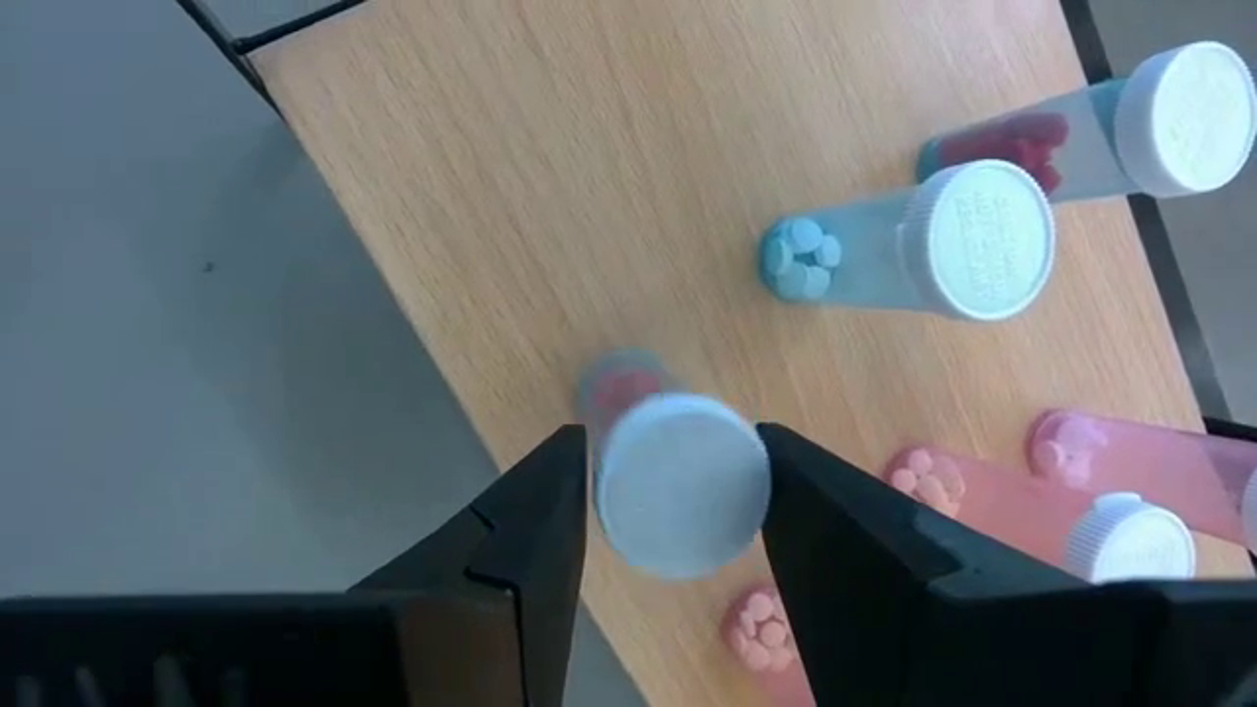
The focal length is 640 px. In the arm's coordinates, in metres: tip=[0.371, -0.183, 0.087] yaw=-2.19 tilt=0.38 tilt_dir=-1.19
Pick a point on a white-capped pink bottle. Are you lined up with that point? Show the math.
White-capped pink bottle: at (676, 482)
Spot straight below the gripper: (687, 461)
Offset right in the image: about -0.008 m
Offset up in the image: about 0.001 m
Image right, in the arm's axes = (cos(yaw), sin(yaw)) = (cos(-2.19), sin(-2.19)) = (-0.580, -0.814)
Image up, in the arm's axes = (-sin(yaw), cos(yaw)) = (0.814, -0.580)
Move = offset right * image right + offset up * image up = -0.008 * (-0.580, -0.814) + 0.001 * (0.814, -0.580) = (0.005, 0.006) m
New position = tip + move = (0.371, -0.183) + (0.005, 0.006) = (0.376, -0.177) m
Distance to move = sqrt(0.005^2 + 0.006^2) = 0.008 m
Lined up (within 0.02 m)? 0.008 < 0.02, so yes
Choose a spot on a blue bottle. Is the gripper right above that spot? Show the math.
Blue bottle: at (924, 248)
Spot straight below the gripper: (687, 461)
Offset right in the image: about 0.034 m
Offset up in the image: about 0.035 m
Image right, in the arm's axes = (cos(yaw), sin(yaw)) = (cos(-2.19), sin(-2.19)) = (-0.580, -0.814)
Image up, in the arm's axes = (-sin(yaw), cos(yaw)) = (0.814, -0.580)
Move = offset right * image right + offset up * image up = 0.034 * (-0.580, -0.814) + 0.035 * (0.814, -0.580) = (0.009, -0.048) m
New position = tip + move = (0.371, -0.183) + (0.009, -0.048) = (0.380, -0.231) m
Distance to move = sqrt(0.009^2 + (-0.048)^2) = 0.049 m
Lined up (within 0.02 m)? 0.049 >= 0.02, so no
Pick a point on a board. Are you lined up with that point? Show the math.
Board: at (491, 234)
Spot straight below the gripper: (687, 461)
Offset right in the image: about -0.032 m
Offset up in the image: about 0.043 m
Image right, in the arm's axes = (cos(yaw), sin(yaw)) = (cos(-2.19), sin(-2.19)) = (-0.580, -0.814)
Image up, in the arm's axes = (-sin(yaw), cos(yaw)) = (0.814, -0.580)
Move = offset right * image right + offset up * image up = -0.032 * (-0.580, -0.814) + 0.043 * (0.814, -0.580) = (0.054, 0.001) m
New position = tip + move = (0.371, -0.183) + (0.054, 0.001) = (0.425, -0.182) m
Distance to move = sqrt(0.054^2 + 0.001^2) = 0.054 m
Lined up (within 0.02 m)? 0.054 >= 0.02, so no
